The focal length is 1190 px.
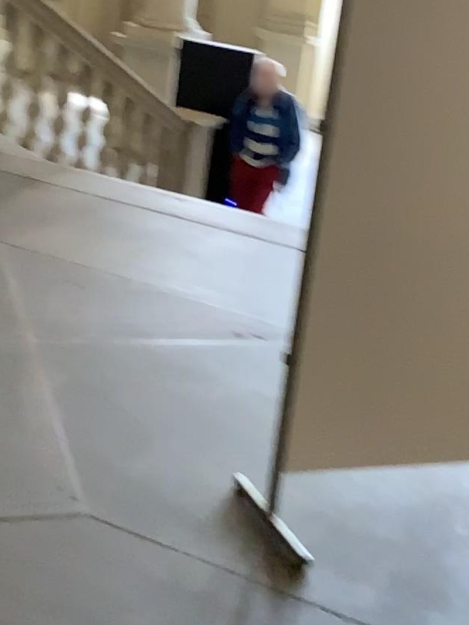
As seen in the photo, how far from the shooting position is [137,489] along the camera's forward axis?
10.6 feet

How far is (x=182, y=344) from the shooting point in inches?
170

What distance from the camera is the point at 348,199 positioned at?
289cm

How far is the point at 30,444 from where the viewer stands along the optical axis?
341 centimetres

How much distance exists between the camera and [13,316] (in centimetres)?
437

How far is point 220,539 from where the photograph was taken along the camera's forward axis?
3.04 m

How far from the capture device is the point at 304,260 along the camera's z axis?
2.92 metres

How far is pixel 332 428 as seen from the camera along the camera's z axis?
123 inches
